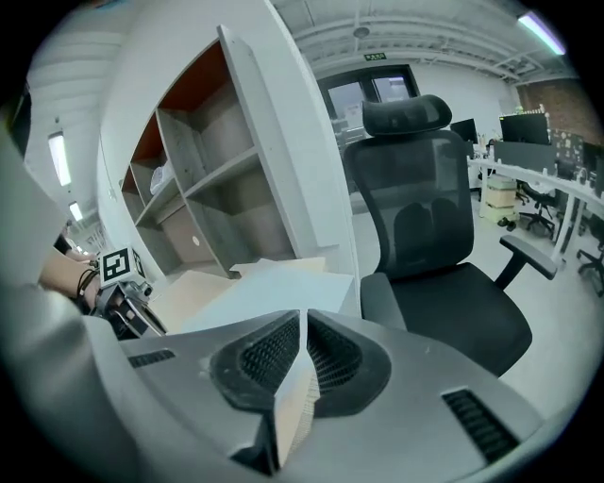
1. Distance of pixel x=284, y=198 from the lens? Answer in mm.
253
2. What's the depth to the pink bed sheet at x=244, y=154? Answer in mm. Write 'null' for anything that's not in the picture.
null
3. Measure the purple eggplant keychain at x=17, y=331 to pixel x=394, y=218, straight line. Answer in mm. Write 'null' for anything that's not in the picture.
null
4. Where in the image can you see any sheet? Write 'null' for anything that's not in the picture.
x=269, y=289
